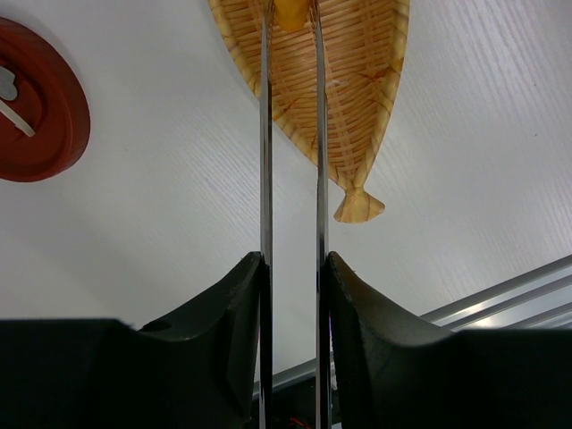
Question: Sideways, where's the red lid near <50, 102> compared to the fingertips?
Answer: 6.7 inches to the left

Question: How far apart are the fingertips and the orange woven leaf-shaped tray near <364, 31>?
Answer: About 5.6 inches

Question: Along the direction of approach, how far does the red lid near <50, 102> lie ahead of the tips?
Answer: About 5.2 inches

